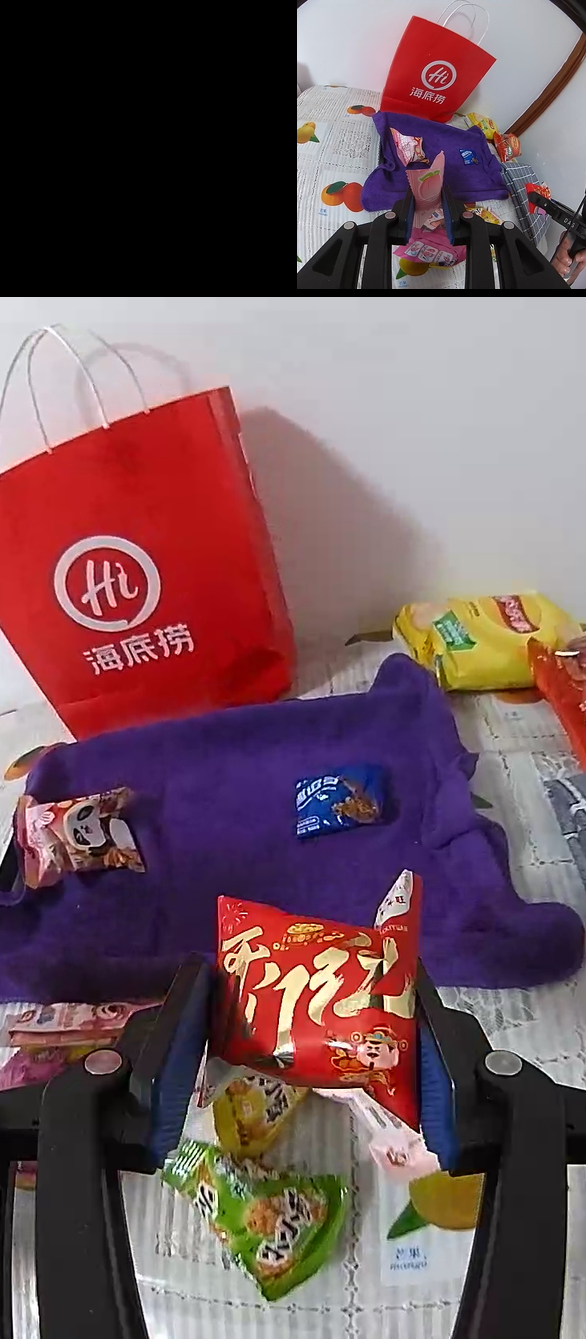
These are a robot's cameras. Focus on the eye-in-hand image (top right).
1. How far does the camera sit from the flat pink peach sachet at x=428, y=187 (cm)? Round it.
From the lens, the flat pink peach sachet at x=428, y=187 is about 11 cm away.
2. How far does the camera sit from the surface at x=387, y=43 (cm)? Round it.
From the lens, the surface at x=387, y=43 is about 29 cm away.
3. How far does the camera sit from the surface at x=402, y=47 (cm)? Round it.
From the lens, the surface at x=402, y=47 is about 23 cm away.
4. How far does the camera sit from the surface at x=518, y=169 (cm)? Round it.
From the lens, the surface at x=518, y=169 is about 47 cm away.
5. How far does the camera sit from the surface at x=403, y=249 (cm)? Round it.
From the lens, the surface at x=403, y=249 is about 15 cm away.
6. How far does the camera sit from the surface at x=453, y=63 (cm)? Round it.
From the lens, the surface at x=453, y=63 is about 28 cm away.
